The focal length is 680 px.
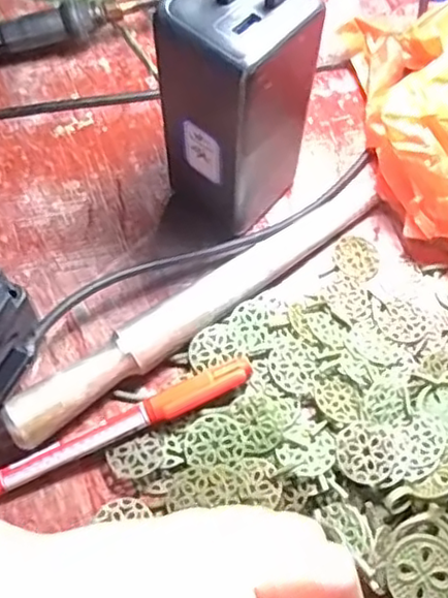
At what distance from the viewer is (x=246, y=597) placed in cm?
21.7

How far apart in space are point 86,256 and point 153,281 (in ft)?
0.12

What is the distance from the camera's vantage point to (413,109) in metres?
0.30

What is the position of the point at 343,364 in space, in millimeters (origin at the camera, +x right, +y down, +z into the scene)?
(58, 31, 324)

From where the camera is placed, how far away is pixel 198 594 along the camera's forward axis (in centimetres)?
21.9

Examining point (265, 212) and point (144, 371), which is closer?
point (144, 371)

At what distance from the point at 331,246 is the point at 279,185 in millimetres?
45

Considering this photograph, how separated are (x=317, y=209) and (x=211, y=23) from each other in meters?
0.13

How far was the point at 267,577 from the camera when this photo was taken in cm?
22.6

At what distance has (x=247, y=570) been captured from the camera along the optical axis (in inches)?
8.97

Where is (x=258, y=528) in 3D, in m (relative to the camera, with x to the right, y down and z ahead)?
(0.013, 0.081, 0.250)

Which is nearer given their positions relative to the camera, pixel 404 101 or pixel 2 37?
pixel 404 101

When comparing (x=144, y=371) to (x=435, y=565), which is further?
(x=144, y=371)

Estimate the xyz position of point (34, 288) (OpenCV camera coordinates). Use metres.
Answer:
(-0.094, -0.006, 0.351)

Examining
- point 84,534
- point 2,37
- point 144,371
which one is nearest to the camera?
point 84,534

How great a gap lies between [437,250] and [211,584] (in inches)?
8.33

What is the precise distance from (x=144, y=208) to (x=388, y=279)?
13.7 centimetres

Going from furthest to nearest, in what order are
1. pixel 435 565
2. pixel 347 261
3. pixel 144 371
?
pixel 347 261 > pixel 144 371 > pixel 435 565

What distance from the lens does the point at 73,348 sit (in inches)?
13.32

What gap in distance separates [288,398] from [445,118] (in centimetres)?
14.9

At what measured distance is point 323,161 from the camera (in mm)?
385

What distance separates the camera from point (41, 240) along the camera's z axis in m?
0.36

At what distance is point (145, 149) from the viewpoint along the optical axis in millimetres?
385
